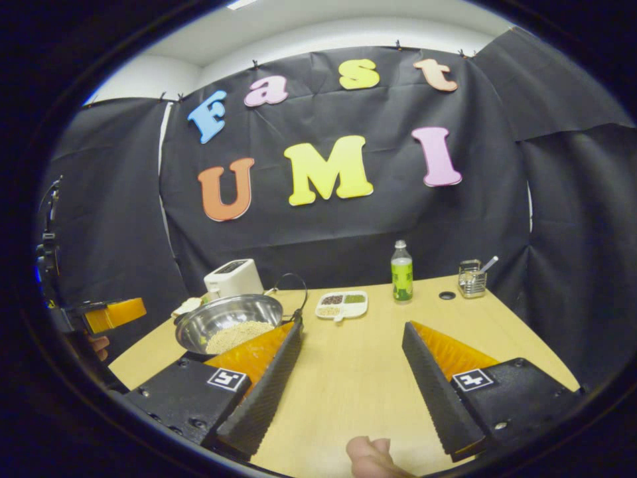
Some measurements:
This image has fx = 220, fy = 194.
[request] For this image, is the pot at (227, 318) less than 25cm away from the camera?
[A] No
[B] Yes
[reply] [A] No
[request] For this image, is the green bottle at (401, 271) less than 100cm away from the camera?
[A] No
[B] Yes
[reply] [B] Yes
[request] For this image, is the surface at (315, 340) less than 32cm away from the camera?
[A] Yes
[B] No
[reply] [B] No
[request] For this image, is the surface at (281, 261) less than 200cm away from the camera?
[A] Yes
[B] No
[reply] [A] Yes
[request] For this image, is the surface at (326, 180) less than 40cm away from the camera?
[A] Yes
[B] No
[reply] [B] No
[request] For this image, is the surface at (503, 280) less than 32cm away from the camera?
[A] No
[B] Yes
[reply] [A] No
